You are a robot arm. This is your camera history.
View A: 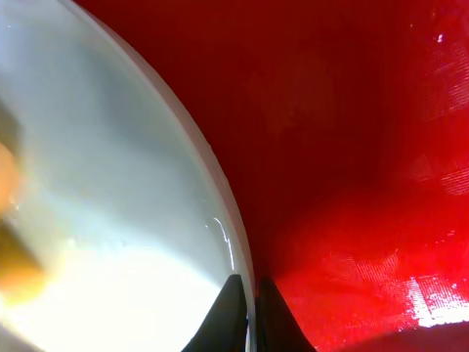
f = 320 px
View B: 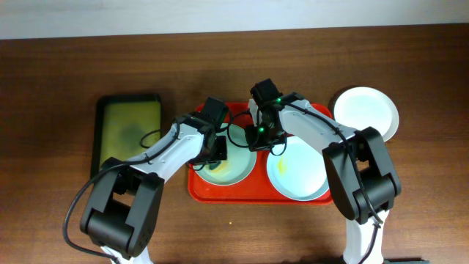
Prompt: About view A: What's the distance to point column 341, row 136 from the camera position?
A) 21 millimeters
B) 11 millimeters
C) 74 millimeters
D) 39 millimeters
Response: C

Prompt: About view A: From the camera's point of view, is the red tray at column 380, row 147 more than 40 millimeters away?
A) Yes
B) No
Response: A

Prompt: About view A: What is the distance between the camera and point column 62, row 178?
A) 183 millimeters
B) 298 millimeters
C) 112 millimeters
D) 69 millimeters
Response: C

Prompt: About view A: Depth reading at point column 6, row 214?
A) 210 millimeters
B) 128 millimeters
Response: B

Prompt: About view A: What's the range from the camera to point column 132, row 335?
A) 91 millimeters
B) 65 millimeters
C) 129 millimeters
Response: C

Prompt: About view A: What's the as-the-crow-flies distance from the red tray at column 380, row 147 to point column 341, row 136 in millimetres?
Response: 9 millimeters

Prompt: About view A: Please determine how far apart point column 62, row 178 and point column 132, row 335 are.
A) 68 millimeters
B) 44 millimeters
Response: A

